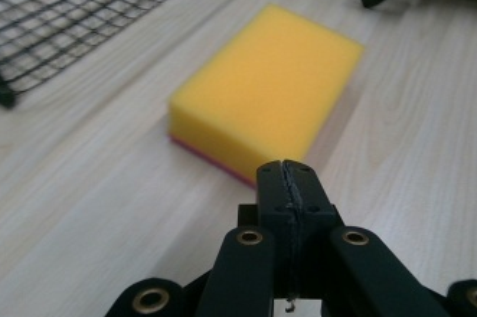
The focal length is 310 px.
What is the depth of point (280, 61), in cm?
17.5
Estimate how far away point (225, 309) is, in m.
0.05
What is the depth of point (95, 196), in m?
0.15
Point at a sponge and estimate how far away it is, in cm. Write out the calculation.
Location: (267, 85)
Opposite edges: (211, 59), (322, 124)
Span in the image = √((322 - 211)² + (124 - 59)²) = 129 px
Real span ≈ 6.8 cm
Distance from the camera = focal length × real span / span in the image = 310 × 6.8 / 129 = 16.3 cm
